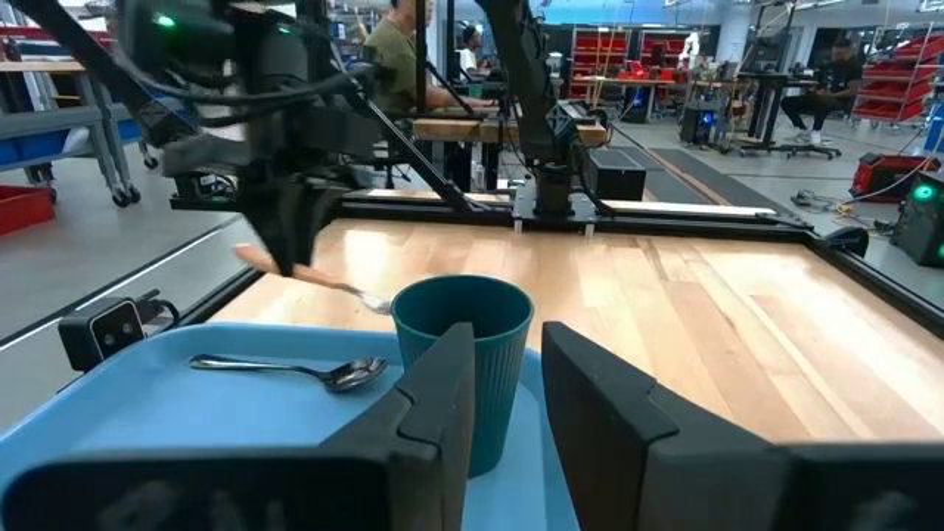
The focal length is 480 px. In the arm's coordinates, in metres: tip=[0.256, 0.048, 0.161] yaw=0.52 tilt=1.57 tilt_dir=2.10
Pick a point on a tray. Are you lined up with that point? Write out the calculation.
Tray: at (132, 413)
Where the gripper would land, going straight down: below the picture
Gap right in the picture ~ -0.251 m
Gap up in the picture ~ 0.178 m
Picture right, in the arm's axes = (cos(yaw), sin(yaw)) = (cos(0.52), sin(0.52)) = (0.868, 0.497)
Picture up, in the arm's axes = (-sin(yaw), cos(yaw)) = (-0.497, 0.868)
Move = gap right * picture right + gap up * picture up = -0.251 * (0.868, 0.497) + 0.178 * (-0.497, 0.868) = (-0.306, 0.030) m
Target = tip + move = (0.256, 0.048) + (-0.306, 0.030) = (-0.050, 0.078) m
Length of the move = sqrt((-0.306)**2 + 0.030**2) = 0.307 m
Lined up (within 0.02 m)? 0.307 >= 0.02, so no
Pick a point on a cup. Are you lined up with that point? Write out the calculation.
Cup: at (503, 376)
Where the gripper would land, going straight down: below the picture
Gap right in the picture ~ 0.007 m
Gap up in the picture ~ 0.129 m
Picture right, in the arm's axes = (cos(yaw), sin(yaw)) = (cos(0.52), sin(0.52)) = (0.868, 0.497)
Picture up, in the arm's axes = (-sin(yaw), cos(yaw)) = (-0.497, 0.868)
Move = gap right * picture right + gap up * picture up = 0.007 * (0.868, 0.497) + 0.129 * (-0.497, 0.868) = (-0.058, 0.115) m
Target = tip + move = (0.256, 0.048) + (-0.058, 0.115) = (0.198, 0.163) m
Length of the move = sqrt((-0.058)**2 + 0.115**2) = 0.129 m
Lined up (within 0.02 m)? 0.129 >= 0.02, so no
